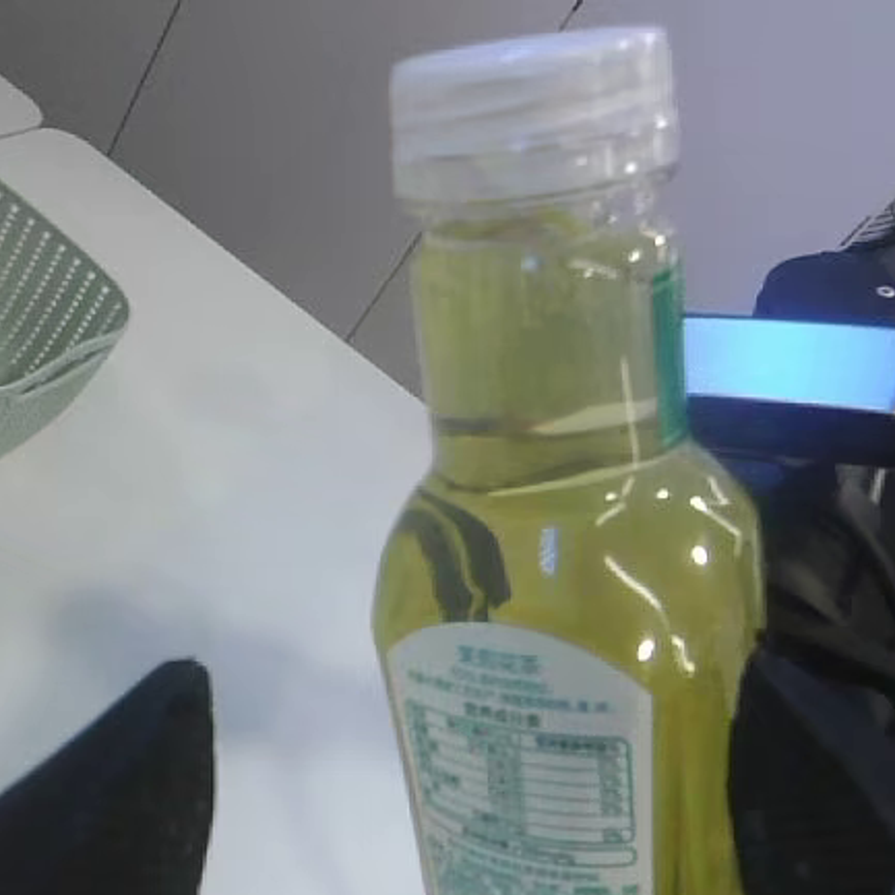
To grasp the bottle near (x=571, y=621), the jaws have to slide right.
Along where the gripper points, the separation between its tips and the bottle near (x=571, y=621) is 0.8 centimetres.
